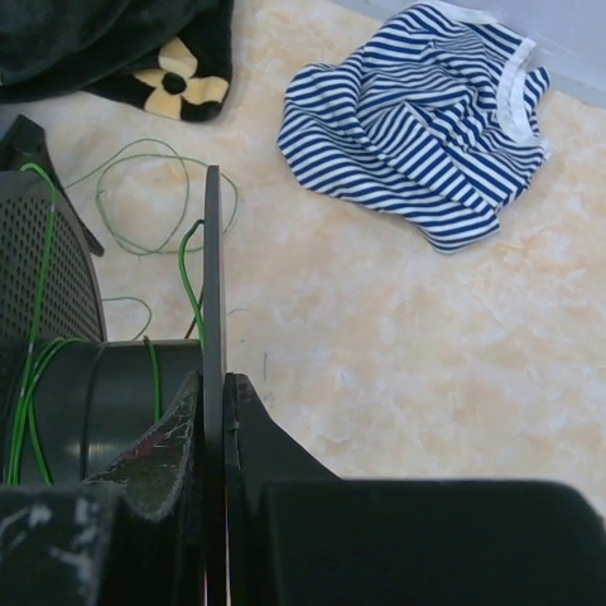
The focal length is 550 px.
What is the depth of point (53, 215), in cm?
19.0
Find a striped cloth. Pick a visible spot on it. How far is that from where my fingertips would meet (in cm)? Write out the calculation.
Where the fingertips would meet: at (222, 382), depth ≈ 14.9 cm
Striped cloth: at (409, 139), depth ≈ 46.6 cm
Ahead = object depth - fingertip depth = 46.6 - 14.9 = 31.7 cm
Right of the fingertips ≈ 15.1 cm
Down from the fingertips ≈ -16.4 cm
Distance = √(ahead² + right² + down²) = √(31.7² + 15.1² + (-16.4)²) = 38.8 cm
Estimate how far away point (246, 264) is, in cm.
50.0
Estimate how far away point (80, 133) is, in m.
0.553
